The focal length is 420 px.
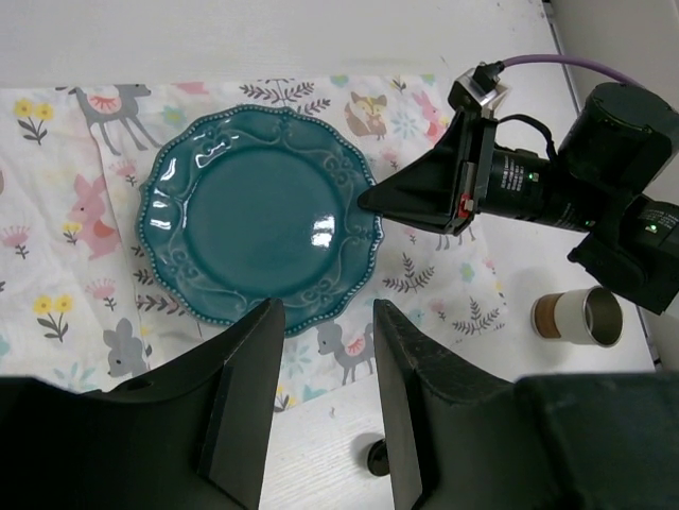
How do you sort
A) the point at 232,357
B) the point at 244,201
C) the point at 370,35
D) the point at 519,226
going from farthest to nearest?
the point at 519,226, the point at 370,35, the point at 244,201, the point at 232,357

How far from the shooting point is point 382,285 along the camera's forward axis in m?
0.478

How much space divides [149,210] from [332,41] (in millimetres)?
324

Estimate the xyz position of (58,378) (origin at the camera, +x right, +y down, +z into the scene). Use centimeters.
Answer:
(-23.2, 9.6, 33.6)

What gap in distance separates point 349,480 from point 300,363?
13.2 cm

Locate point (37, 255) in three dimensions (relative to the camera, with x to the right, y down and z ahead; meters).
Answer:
(-0.255, -0.004, 0.344)

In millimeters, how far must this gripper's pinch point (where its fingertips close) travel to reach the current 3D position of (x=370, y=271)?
203

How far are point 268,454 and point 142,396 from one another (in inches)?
14.72

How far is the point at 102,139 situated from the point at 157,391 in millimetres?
388

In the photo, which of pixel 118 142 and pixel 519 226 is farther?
pixel 519 226

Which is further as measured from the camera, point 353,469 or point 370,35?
point 370,35

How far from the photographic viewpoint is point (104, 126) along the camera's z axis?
0.382m

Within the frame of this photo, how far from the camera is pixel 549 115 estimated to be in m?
0.661

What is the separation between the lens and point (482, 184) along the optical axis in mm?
332

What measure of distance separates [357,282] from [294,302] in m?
0.054

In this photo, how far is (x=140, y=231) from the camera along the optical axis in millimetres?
324

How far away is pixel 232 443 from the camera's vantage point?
0.266 feet

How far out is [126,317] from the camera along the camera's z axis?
36.3 centimetres

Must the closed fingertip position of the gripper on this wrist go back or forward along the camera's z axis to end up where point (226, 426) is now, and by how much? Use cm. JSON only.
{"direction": "back", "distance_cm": 7.3}

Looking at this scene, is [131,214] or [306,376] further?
[306,376]

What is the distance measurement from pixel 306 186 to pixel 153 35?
9.18 inches

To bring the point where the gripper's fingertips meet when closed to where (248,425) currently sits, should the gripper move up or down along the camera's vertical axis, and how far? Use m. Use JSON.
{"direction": "down", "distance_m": 0.021}

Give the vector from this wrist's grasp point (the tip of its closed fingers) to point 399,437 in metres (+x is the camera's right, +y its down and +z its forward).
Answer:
(0.017, 0.020, -0.065)

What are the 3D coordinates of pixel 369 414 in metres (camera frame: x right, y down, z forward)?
(0.029, 0.166, 0.447)

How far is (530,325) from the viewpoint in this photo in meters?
0.567

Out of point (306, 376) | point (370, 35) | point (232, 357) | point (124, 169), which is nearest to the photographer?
point (232, 357)

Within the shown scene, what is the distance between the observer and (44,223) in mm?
349
